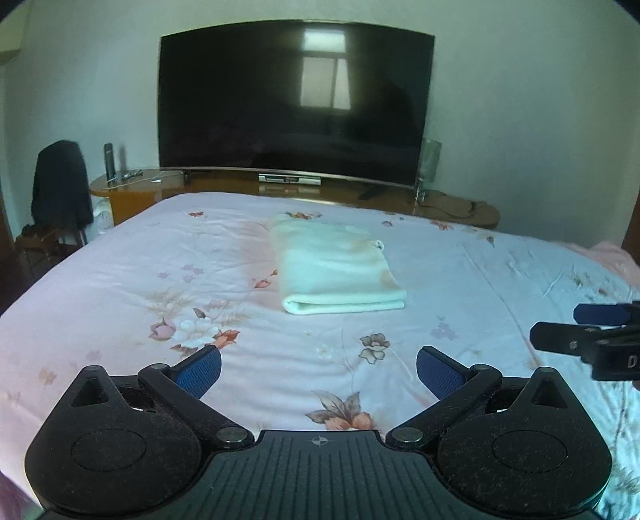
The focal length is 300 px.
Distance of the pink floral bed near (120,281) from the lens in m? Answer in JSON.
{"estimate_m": 0.399}

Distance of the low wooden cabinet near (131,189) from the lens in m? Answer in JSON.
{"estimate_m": 1.153}

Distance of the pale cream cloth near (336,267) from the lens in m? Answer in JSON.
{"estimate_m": 0.454}

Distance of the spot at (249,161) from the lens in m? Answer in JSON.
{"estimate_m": 1.172}

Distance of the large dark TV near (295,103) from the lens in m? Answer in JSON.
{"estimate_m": 1.031}

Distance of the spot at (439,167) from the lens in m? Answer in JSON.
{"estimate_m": 1.317}

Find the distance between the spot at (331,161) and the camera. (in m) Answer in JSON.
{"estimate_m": 1.144}

